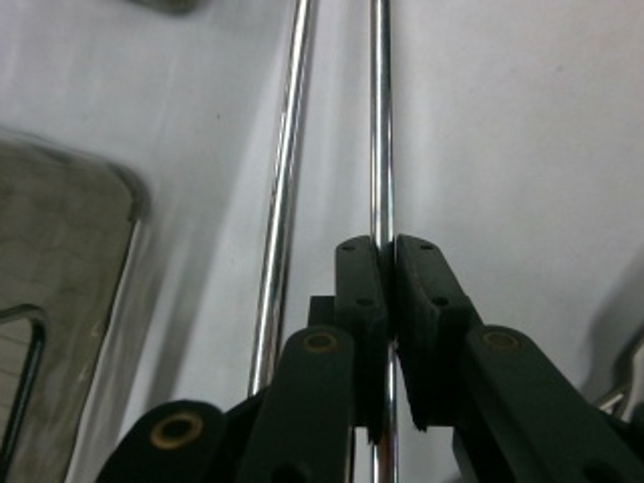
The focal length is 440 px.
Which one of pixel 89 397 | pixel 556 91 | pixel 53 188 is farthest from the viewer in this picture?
pixel 89 397

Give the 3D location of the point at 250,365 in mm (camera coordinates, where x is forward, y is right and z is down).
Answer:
(131, -21, 37)

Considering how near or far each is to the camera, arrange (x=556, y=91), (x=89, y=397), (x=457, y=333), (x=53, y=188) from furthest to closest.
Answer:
1. (x=89, y=397)
2. (x=556, y=91)
3. (x=53, y=188)
4. (x=457, y=333)

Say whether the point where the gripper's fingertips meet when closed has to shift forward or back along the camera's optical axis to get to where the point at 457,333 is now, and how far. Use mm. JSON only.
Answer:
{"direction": "back", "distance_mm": 41}

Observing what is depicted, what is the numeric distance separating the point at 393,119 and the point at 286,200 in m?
0.038

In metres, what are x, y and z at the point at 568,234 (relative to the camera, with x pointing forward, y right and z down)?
(0.118, 0.069, -0.002)

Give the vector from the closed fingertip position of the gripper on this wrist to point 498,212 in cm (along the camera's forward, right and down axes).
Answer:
(0.7, 3.3, -1.6)

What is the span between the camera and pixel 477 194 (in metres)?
0.120

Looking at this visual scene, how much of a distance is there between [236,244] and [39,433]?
0.069 metres

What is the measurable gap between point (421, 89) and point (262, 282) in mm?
71

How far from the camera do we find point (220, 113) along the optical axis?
127mm

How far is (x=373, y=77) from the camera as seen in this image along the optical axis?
0.398 feet

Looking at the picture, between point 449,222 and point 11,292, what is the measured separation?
0.341 ft

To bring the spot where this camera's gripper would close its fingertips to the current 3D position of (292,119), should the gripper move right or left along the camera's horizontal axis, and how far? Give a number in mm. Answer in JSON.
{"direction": "left", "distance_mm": 25}

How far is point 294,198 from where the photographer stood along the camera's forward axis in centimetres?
12.6

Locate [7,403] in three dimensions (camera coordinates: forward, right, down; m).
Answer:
(0.099, -0.069, 0.036)

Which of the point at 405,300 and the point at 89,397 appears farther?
the point at 89,397

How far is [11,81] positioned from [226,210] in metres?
0.075

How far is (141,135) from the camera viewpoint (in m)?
0.131

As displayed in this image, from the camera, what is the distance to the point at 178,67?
128 mm

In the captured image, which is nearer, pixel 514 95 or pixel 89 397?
pixel 514 95

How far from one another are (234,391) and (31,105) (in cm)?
10.4

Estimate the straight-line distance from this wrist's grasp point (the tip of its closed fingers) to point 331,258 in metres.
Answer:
0.020

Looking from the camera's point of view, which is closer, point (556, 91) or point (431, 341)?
point (431, 341)

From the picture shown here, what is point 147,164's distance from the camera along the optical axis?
0.131m

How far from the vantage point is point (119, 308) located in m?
0.135

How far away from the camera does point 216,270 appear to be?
0.429 ft
